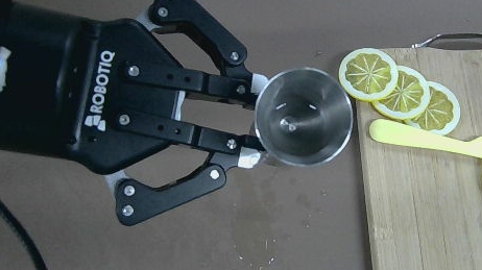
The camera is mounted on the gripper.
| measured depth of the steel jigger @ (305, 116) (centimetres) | 26.2 |
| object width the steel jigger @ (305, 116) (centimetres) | 4.9 |
